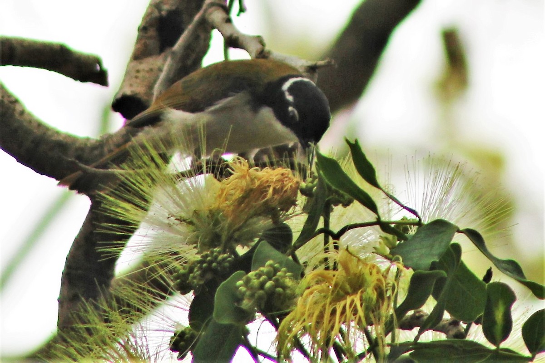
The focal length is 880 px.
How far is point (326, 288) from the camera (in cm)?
38.4
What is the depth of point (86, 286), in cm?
60.5
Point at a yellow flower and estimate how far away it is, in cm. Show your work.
Location: (255, 193)
Opposite edges: (212, 205), (299, 183)
Span in pixels = √((299 - 212)² + (205 - 183)²) = 90 px
Real span ≈ 4.2 cm
Distance = focal length × real span / span in pixels = 880 × 4.2 / 90 = 41.1 cm
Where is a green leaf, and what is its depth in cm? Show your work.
Location: (442, 300)
Opposite edges: (419, 336), (457, 244)
Span in pixels = √((457 - 419)² + (336 - 244)²) = 100 px
Real span ≈ 4.2 cm
Distance = focal length × real span / span in pixels = 880 × 4.2 / 100 = 37.0 cm
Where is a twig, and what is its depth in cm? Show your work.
Location: (360, 224)
Opposite edges: (297, 247), (417, 221)
Span in pixels = √((417 - 297)² + (247 - 221)²) = 123 px
Real span ≈ 5.5 cm
Distance = focal length × real span / span in pixels = 880 × 5.5 / 123 = 39.3 cm
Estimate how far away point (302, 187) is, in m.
0.407
